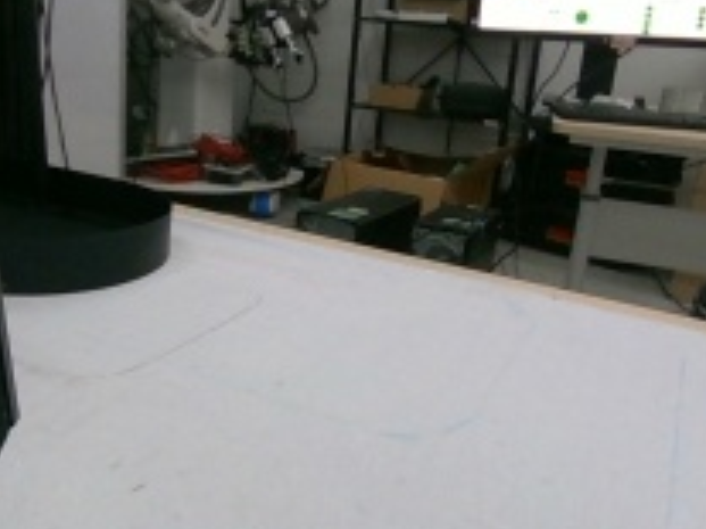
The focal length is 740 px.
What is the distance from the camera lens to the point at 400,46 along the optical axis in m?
3.329

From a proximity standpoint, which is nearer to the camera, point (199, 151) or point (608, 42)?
point (608, 42)

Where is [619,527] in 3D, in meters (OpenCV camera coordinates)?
(0.081, 0.081, 0.237)

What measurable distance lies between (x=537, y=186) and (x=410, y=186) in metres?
0.563

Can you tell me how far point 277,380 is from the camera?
1.007ft

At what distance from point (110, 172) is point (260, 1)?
3.724 feet

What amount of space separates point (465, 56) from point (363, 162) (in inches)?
29.28

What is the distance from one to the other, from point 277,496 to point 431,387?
0.102 m

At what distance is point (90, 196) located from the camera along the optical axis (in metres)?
0.505

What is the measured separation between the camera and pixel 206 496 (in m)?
0.228

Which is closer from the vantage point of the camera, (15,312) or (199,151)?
(15,312)

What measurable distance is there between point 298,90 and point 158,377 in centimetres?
332.2

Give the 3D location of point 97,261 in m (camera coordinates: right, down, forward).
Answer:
(-0.135, -0.002, 0.378)

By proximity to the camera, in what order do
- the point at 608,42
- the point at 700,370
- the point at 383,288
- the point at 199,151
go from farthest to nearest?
the point at 199,151, the point at 608,42, the point at 383,288, the point at 700,370

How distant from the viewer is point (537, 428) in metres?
0.292

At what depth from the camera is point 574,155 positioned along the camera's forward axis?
2.697 meters

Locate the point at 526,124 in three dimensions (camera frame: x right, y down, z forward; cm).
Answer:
(64.2, -52.4, 283.7)

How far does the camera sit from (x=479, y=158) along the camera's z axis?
2692 mm

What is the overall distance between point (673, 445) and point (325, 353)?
143mm

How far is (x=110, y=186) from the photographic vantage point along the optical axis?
1.624 feet

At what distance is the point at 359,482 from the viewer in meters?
0.245

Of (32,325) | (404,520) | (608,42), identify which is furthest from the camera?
(608,42)
